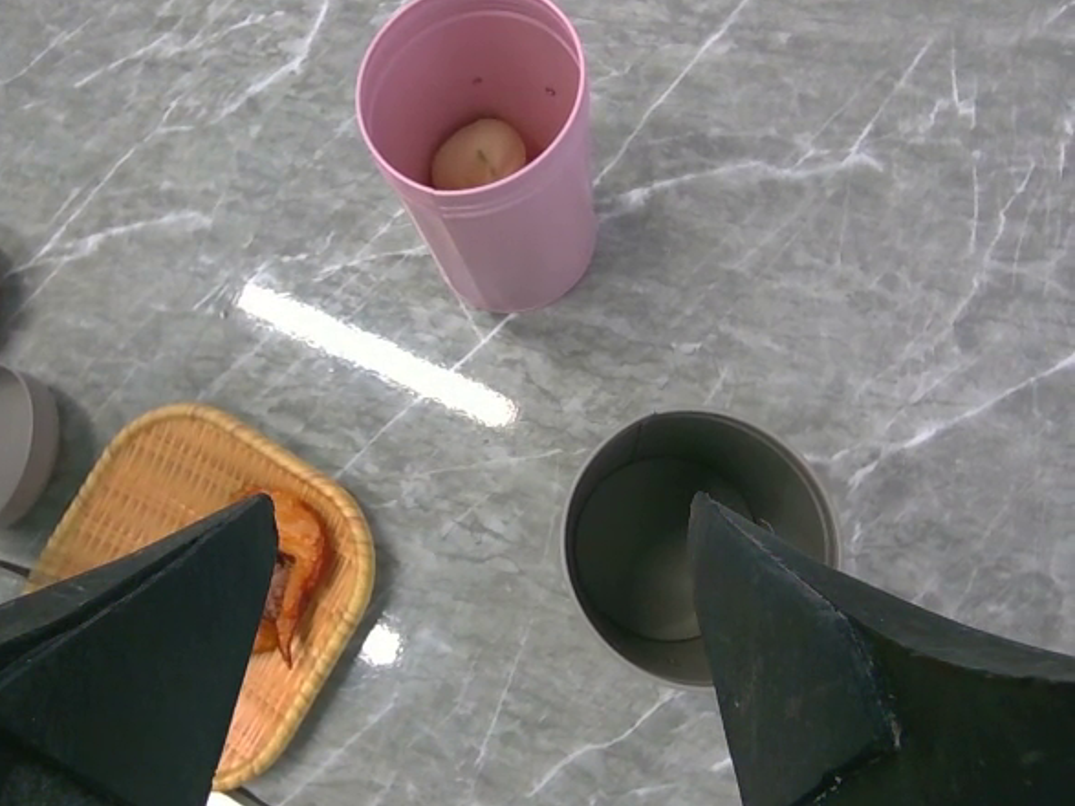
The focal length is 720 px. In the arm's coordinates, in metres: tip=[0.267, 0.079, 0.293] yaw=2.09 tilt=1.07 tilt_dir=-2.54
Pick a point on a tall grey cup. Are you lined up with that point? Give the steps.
Tall grey cup: pixel (634, 548)
Where the gripper would land if lowered vertically: (570, 546)
Error right in the image ≈ 0.036 m
Error up in the image ≈ -0.001 m
Image right, in the arm's axes = (cos(yaw), sin(yaw)) = (cos(2.09), sin(2.09)) = (-0.496, 0.868)
Image up, in the arm's axes = (-sin(yaw), cos(yaw)) = (-0.868, -0.496)
Move = error right * image right + error up * image up = 0.036 * (-0.496, 0.868) + (-0.001) * (-0.868, -0.496) = (-0.017, 0.032) m
Goal = tip + move = (0.267, 0.079) + (-0.017, 0.032) = (0.250, 0.111) m
Length of the move = sqrt((-0.017)^2 + 0.032^2) = 0.036 m
Lined up (within 0.02 m)? 0.036 >= 0.02, so no
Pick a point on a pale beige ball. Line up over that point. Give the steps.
Pale beige ball: pixel (475, 154)
Where the gripper would land if lowered vertically: (570, 546)
Error right in the image ≈ -0.047 m
Error up in the image ≈ 0.219 m
Image right, in the arm's axes = (cos(yaw), sin(yaw)) = (cos(2.09), sin(2.09)) = (-0.496, 0.868)
Image up, in the arm's axes = (-sin(yaw), cos(yaw)) = (-0.868, -0.496)
Move = error right * image right + error up * image up = -0.047 * (-0.496, 0.868) + 0.219 * (-0.868, -0.496) = (-0.167, -0.149) m
Goal = tip + move = (0.267, 0.079) + (-0.167, -0.149) = (0.100, -0.070) m
Length of the move = sqrt((-0.167)^2 + (-0.149)^2) = 0.224 m
Lined up before the move (within 0.02 m)? 0.224 >= 0.02, so no
